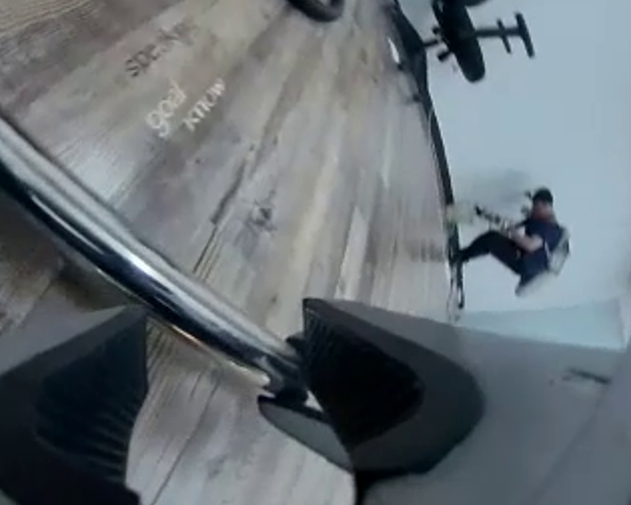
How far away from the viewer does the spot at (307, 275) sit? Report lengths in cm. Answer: 46 cm
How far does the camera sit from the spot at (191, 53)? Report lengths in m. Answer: 0.24 m
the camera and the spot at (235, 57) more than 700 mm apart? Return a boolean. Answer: false
